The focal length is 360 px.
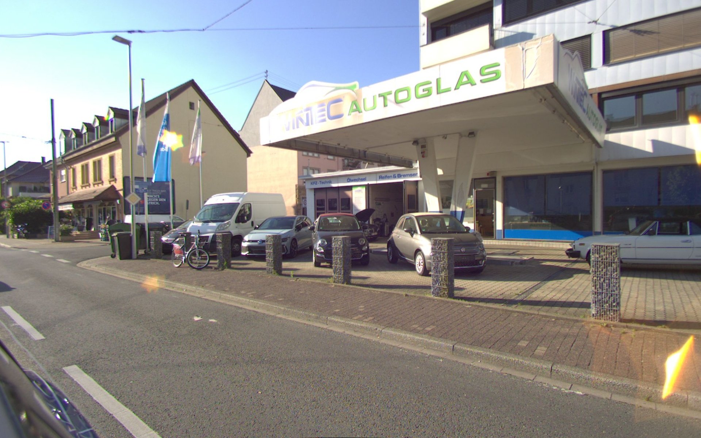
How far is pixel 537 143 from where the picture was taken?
1370 cm

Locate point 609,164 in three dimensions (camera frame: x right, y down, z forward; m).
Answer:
(10.08, -1.97, 13.89)

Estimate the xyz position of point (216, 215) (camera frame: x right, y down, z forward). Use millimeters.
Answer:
(-5398, -90, 15316)

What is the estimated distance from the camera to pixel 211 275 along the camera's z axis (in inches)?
389

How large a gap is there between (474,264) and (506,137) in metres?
6.12

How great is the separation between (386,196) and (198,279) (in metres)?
16.9

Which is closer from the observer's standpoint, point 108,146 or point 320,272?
point 320,272

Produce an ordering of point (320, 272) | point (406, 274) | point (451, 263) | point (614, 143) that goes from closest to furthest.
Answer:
1. point (451, 263)
2. point (406, 274)
3. point (320, 272)
4. point (614, 143)

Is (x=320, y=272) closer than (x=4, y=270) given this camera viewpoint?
Yes

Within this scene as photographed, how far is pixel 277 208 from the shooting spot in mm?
16524

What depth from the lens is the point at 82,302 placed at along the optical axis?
713 centimetres

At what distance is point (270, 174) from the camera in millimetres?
44091

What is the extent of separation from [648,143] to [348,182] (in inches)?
570

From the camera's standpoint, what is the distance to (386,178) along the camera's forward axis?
21.0 metres

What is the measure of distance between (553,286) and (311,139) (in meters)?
8.05

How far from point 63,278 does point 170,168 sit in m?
8.28

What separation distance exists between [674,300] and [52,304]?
10.8 m

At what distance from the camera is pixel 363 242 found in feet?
33.5

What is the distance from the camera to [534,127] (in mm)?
11133

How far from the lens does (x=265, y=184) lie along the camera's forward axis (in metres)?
44.6

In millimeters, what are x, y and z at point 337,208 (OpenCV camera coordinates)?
(-501, -583, 23738)

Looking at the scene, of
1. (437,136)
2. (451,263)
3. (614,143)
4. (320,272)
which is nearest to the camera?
(451,263)

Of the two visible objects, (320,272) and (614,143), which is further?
(614,143)
